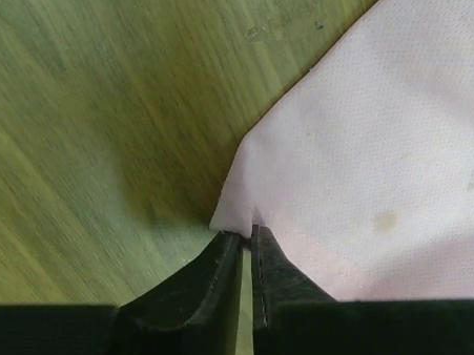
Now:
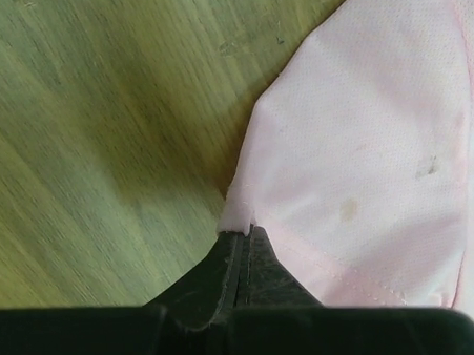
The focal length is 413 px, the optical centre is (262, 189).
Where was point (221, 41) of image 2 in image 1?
[250, 24]
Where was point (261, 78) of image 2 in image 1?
[295, 69]
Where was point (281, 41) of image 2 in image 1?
[320, 26]
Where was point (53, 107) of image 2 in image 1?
[57, 96]
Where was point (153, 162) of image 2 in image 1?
[169, 161]
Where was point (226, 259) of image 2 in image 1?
on the gripper
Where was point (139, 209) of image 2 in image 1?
[152, 212]
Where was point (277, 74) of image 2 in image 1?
[314, 64]
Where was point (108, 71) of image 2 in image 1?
[119, 57]
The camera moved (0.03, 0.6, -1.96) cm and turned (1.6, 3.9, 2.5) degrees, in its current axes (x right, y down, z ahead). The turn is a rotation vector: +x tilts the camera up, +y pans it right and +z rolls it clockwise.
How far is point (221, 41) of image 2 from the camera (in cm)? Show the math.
Match in image 1: (250, 24)
Lens distortion: small
Without the rotation = (250, 24) rotated by (-1.6, -3.9, -2.5) degrees = (215, 38)
Disparity in x = 215 - 221 = -6 px, too small to triangulate
Depth ≈ 14.1 cm
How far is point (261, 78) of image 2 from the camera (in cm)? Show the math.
Match in image 1: (295, 69)
Lens distortion: small
Without the rotation = (295, 69) rotated by (-1.6, -3.9, -2.5) degrees = (262, 81)
Disparity in y = 81 - 78 = 3 px, too small to triangulate
Depth ≈ 15.0 cm
